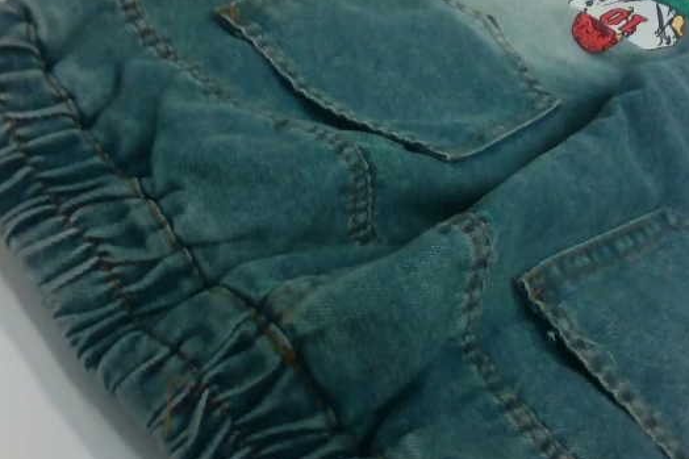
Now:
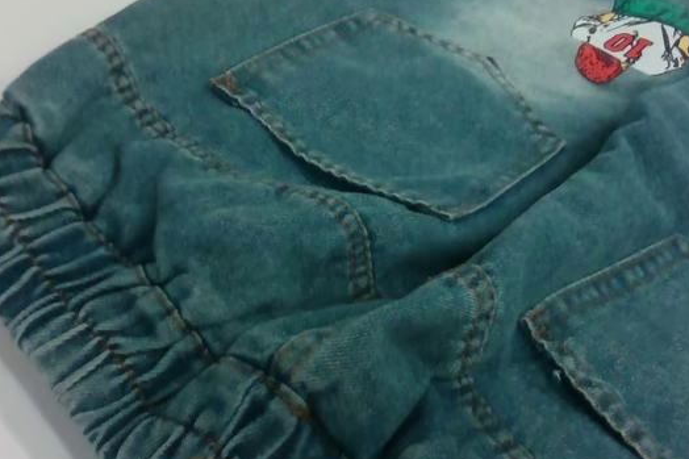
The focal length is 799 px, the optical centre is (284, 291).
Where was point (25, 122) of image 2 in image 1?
[29, 23]
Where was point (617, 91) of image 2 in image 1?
[610, 61]
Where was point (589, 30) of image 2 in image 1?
[586, 3]
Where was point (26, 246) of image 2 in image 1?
[21, 146]
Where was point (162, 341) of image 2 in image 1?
[151, 253]
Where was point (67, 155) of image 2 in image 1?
[69, 63]
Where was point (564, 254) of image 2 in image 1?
[555, 210]
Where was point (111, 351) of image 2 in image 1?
[99, 258]
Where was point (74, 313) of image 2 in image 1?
[65, 217]
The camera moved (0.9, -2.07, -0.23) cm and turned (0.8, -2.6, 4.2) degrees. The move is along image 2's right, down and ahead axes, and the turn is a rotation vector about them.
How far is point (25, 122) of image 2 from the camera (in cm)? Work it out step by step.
Match in image 1: (29, 23)
Lens distortion: small
Corrected for the turn = (29, 23) rotated by (-0.8, 2.6, -4.2) degrees = (51, 57)
Disparity in y = 57 - 122 = -65 px
Pixels from centre = 57 - 291 = -234 px
Depth = (focal length * move down - pixels from centre * move ahead) / disparity = (799 * (-2.07) - (-234) * (-0.23)) / (-65) = (-1653.93 - 53.82) / (-65) = -1707.75 / (-65) = 26.3 cm
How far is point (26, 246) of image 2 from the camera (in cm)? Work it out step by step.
Match in image 1: (21, 146)
Lens distortion: small
Corrected for the turn = (21, 146) rotated by (-0.8, 2.6, -4.2) degrees = (52, 177)
Disparity in y = 177 - 246 = -69 px
Pixels from centre = 177 - 291 = -114 px
Depth = (focal length * move down - pixels from centre * move ahead) / disparity = (799 * (-2.07) - (-114) * (-0.23)) / (-69) = (-1653.93 - 26.22) / (-69) = -1680.15 / (-69) = 24.4 cm
